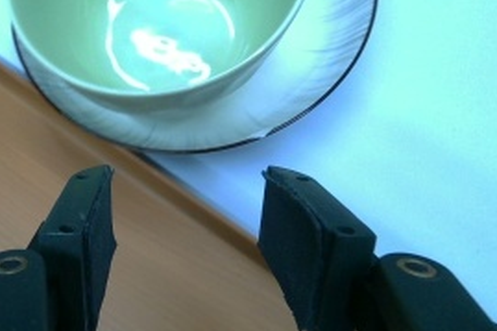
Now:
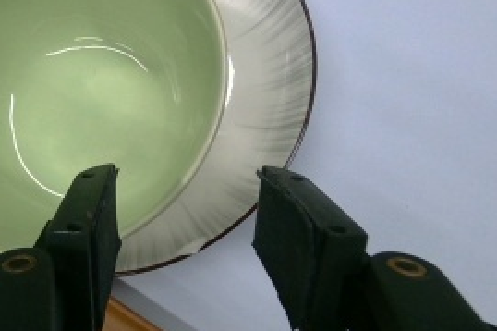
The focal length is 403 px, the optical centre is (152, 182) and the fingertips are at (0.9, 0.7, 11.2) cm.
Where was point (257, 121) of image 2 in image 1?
[315, 45]
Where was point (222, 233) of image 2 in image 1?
[283, 125]
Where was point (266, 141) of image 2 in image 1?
[323, 59]
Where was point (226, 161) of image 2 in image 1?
[284, 74]
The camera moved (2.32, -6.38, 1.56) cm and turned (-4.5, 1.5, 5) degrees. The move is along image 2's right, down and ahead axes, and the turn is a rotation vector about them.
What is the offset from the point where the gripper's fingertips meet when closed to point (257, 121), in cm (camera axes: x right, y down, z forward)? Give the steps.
Match in image 1: (315, 45)
Lens distortion: small
With the camera's turn undone = (315, 45) rotated by (4.5, -1.5, -5) degrees = (294, -3)
Disparity in y = -3 - 121 = -124 px
Pixels from centre = -3 - 182 = -185 px
Depth = (focal length * move down - pixels from centre * move ahead) / disparity = (403 * (-6.38) - (-185) * 1.56) / (-124) = (-2571.14 - (-288.6)) / (-124) = -2282.54 / (-124) = 18.4 cm
Right of the camera = (x - centre x) * depth / focal length = (257 - 152) * 18.4 / 403 = 4.8 cm
Down from the camera = (y - centre y) * depth / focal length = (121 - 182) * 18.4 / 403 = -2.8 cm
Offset = (right, down, depth) - fingertips = (4.8, -2.8, 18.4) - (0.9, 0.7, 11.2) = (3.9, -3.5, 7.2) cm
Would the fingertips close on that exact spot? no
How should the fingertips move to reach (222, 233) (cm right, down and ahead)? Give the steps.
Match in image 1: (283, 125)
Lens distortion: small
With the camera's turn undone = (283, 125) rotated by (4.5, -1.5, -5) degrees = (266, 82)
Disparity in y = 82 - 233 = -151 px
Pixels from centre = 82 - 182 = -100 px
Depth = (focal length * move down - pixels from centre * move ahead) / disparity = (403 * (-6.38) - (-100) * 1.56) / (-151) = (-2571.14 - (-156)) / (-151) = -2415.14 / (-151) = 16.0 cm
Right of the camera = (x - centre x) * depth / focal length = (222 - 152) * 16.0 / 403 = 2.8 cm
Down from the camera = (y - centre y) * depth / focal length = (233 - 182) * 16.0 / 403 = 2.0 cm
Offset = (right, down, depth) - fingertips = (2.8, 2.0, 16.0) - (0.9, 0.7, 11.2) = (1.9, 1.3, 4.8) cm
Would the fingertips close on that exact spot? no
